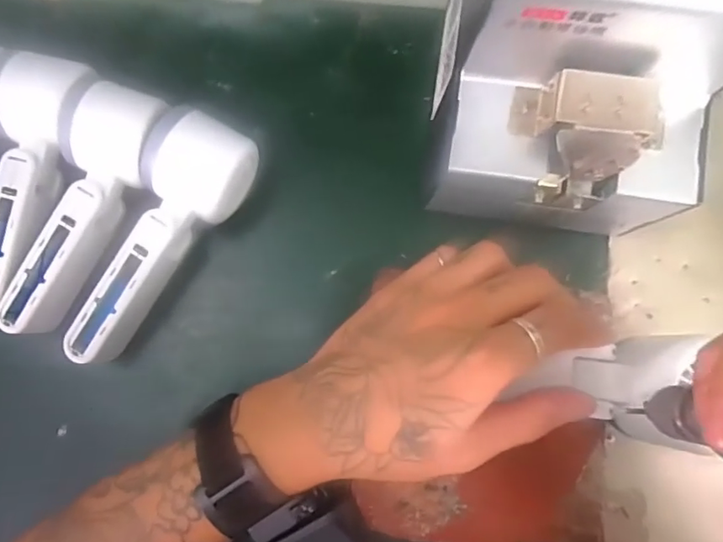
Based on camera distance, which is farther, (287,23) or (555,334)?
(287,23)

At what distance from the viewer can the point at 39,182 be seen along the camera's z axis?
0.30 meters

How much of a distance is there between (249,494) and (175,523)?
3.8 cm

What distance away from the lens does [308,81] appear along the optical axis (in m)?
0.35

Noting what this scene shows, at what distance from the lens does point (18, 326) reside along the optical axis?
0.927ft

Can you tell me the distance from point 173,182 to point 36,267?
9.8 centimetres

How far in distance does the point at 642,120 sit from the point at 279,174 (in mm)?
205

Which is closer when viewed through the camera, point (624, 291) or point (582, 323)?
point (582, 323)

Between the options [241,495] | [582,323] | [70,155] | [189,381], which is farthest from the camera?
[189,381]

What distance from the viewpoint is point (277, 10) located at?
0.36 m

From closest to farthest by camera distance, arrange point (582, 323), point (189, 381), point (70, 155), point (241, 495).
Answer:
point (241, 495) < point (582, 323) < point (70, 155) < point (189, 381)

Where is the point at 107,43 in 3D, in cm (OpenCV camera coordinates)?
(-16.9, -15.1, 32.8)

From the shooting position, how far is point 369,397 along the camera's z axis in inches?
9.26

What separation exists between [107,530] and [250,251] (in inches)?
7.11

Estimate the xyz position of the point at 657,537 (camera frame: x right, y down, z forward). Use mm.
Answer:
(166, 152, 316)

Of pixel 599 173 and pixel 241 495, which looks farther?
pixel 599 173

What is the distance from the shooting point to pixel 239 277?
1.111 ft

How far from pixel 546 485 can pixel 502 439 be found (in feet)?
0.19

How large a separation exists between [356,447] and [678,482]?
0.668 ft

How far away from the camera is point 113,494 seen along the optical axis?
0.24 meters

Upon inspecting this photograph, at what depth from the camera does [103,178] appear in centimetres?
30.0

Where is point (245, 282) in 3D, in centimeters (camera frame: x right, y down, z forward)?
(-7.9, 0.8, 34.0)

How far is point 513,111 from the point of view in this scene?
0.910 feet
